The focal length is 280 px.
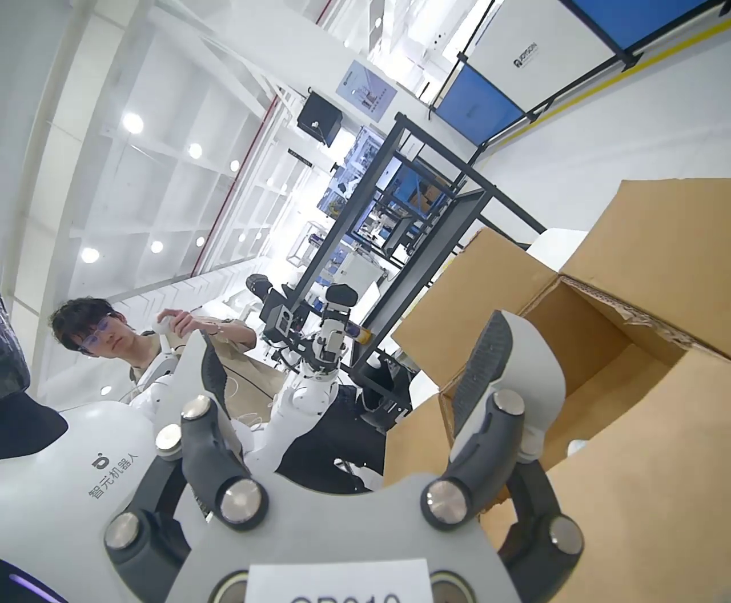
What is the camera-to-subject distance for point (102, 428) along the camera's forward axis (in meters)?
0.410

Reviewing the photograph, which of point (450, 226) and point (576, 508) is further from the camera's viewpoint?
point (450, 226)

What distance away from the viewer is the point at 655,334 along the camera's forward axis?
23.5cm

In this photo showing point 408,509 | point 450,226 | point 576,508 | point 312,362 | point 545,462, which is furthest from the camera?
point 450,226

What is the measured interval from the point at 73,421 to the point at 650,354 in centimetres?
80.7

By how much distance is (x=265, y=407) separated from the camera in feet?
2.845

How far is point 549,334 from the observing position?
36.1 centimetres

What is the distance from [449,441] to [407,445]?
88 mm

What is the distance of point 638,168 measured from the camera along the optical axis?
1.254 metres

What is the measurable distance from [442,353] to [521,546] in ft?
1.223

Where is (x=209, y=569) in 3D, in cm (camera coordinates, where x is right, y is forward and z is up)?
(-2.9, 5.5, -5.3)

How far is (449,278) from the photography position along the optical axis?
1.414ft

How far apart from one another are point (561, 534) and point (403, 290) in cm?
94.8

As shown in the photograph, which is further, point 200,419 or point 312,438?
point 312,438

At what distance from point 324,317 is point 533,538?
1.492 ft

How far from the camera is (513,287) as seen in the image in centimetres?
36.8

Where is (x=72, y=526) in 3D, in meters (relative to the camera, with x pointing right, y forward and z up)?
(-0.337, 0.310, -0.262)

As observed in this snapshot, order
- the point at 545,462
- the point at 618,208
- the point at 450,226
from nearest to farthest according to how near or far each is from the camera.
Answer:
the point at 618,208 → the point at 545,462 → the point at 450,226

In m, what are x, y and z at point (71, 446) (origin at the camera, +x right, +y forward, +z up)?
(-0.388, 0.366, -0.190)

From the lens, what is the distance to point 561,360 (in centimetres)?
37.1

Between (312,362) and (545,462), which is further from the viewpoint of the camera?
(312,362)

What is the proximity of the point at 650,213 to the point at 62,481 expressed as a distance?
0.728m

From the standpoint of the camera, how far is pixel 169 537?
0.067m
